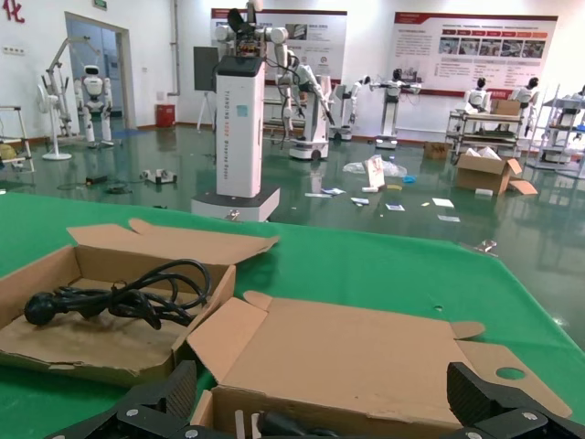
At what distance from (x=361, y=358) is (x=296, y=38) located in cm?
697.3

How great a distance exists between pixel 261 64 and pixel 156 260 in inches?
90.65

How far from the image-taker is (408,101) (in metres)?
6.41

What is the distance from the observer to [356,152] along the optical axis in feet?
20.66

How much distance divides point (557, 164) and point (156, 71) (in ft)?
23.59

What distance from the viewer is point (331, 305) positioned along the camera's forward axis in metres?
0.50

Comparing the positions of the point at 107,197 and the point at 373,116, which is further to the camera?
the point at 373,116

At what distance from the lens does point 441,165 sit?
228.08 inches

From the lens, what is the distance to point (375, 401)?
0.29 metres

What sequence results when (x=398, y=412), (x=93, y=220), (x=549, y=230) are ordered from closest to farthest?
(x=398, y=412) → (x=93, y=220) → (x=549, y=230)

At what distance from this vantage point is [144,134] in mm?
7030

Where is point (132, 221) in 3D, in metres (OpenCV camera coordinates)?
(-0.328, 0.000, 0.721)

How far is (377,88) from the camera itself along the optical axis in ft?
20.96

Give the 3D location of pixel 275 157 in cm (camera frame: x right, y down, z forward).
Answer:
(-30.7, -103.7, 582.3)

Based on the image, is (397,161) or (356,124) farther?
(356,124)

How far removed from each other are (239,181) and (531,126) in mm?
5527

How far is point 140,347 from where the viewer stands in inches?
15.74

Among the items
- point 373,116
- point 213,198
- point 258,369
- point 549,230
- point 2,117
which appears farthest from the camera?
point 373,116

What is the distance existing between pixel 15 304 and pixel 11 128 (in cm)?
526.7

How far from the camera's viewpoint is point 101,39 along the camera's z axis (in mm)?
6033

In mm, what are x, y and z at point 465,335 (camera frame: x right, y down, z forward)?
(212, 141, 441)

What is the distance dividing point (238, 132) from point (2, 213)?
6.217ft
